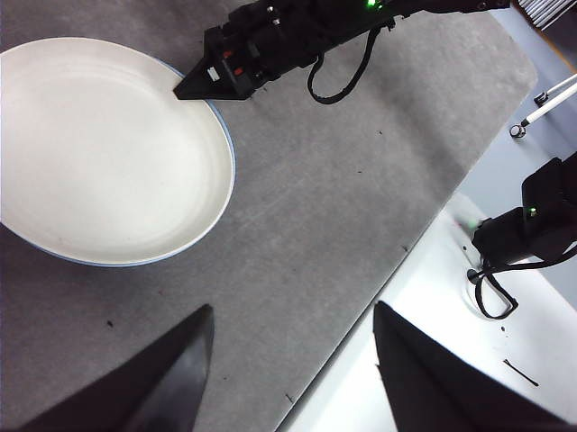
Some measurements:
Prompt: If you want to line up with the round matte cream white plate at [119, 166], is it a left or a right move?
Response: The round matte cream white plate at [119, 166]? left.

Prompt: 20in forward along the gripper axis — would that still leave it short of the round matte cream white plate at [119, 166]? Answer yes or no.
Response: No.

